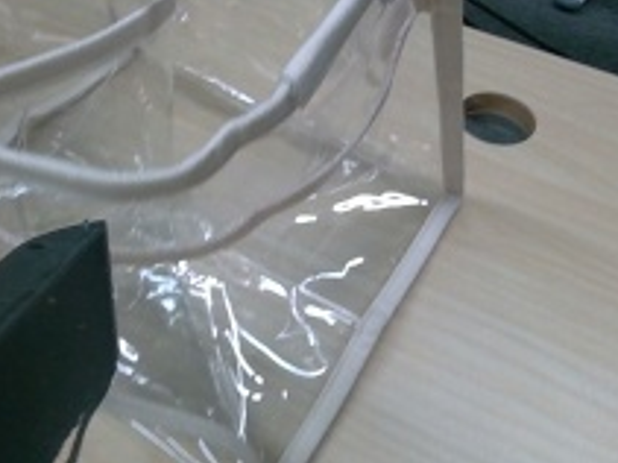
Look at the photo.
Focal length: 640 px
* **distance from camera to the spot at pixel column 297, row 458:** 0.27 m
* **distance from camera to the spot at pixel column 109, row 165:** 0.37 m
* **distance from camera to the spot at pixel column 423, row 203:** 0.35 m
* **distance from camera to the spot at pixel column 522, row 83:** 0.42 m
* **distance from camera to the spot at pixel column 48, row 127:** 0.39 m
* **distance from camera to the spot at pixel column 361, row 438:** 0.27 m
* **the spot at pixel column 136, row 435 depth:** 0.27 m
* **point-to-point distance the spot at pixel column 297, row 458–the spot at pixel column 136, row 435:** 0.07 m
